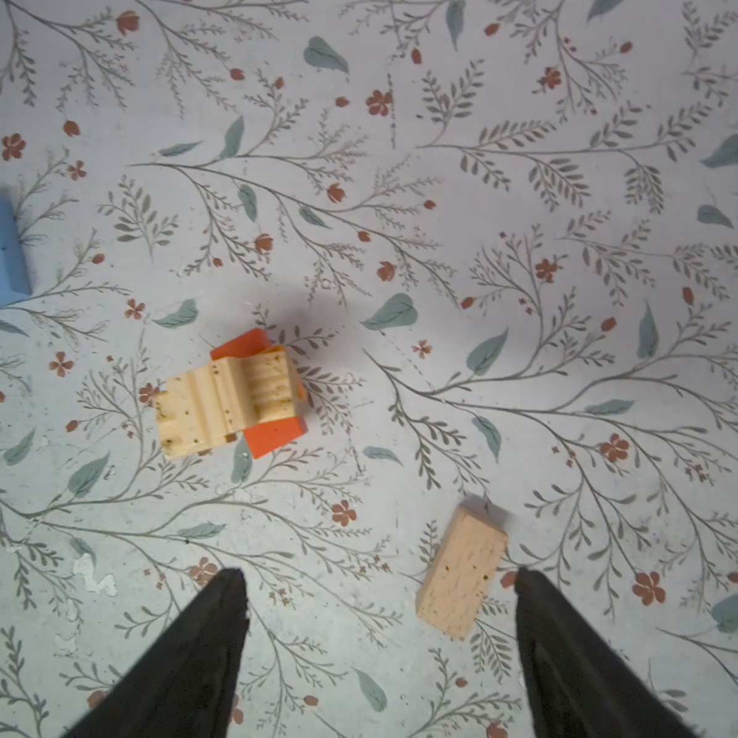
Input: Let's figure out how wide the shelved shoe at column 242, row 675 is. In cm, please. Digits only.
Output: Shelved shoe not visible
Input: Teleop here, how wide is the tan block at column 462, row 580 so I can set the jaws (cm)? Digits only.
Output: 3.3
